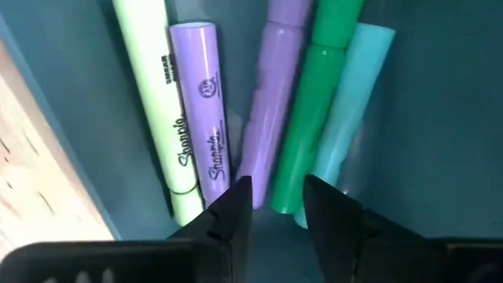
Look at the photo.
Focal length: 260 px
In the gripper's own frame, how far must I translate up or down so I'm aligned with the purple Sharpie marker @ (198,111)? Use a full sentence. The up/down move of the end effector in its own frame that lines it up with the purple Sharpie marker @ (198,111) is 0.028 metres up.
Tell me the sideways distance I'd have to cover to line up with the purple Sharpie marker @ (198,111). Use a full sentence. The left/right gap between the gripper fingers and the purple Sharpie marker @ (198,111) measures 0.036 metres left.
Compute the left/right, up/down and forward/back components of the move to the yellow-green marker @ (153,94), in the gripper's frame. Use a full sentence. In the end effector's own frame, reaching the yellow-green marker @ (153,94) takes a move of 0.054 metres left, 0.036 metres up and 0.012 metres forward.
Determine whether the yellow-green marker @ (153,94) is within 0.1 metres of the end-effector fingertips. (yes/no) yes
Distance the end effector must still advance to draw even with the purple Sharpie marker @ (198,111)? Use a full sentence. The gripper's remaining advance to be level with the purple Sharpie marker @ (198,111) is 0.018 metres.
